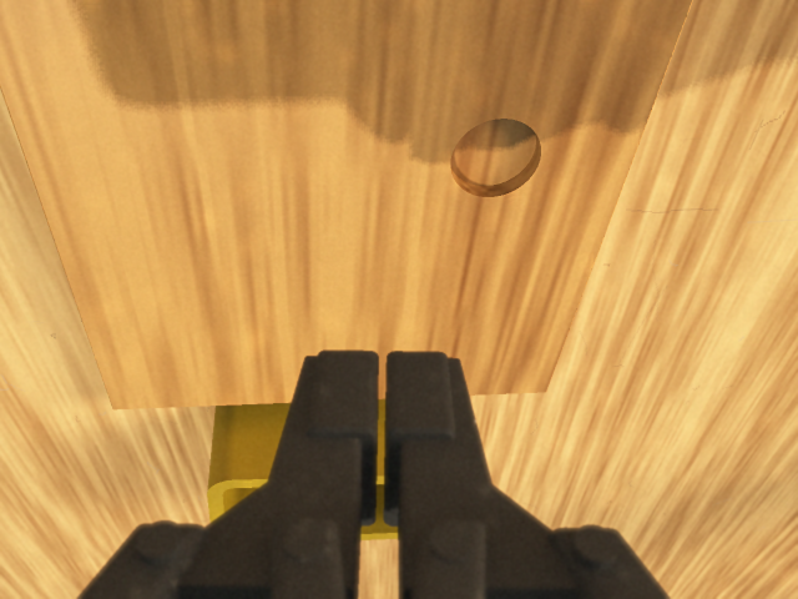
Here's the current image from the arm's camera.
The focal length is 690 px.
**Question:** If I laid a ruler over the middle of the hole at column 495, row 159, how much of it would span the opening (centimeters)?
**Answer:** 2.2 cm

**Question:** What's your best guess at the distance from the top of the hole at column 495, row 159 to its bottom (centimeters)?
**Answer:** 0.5 cm

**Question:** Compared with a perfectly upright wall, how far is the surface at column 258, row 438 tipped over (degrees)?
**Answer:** 0 deg

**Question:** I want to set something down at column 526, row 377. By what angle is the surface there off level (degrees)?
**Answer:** 0 deg

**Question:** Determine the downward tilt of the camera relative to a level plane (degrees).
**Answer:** 45 deg

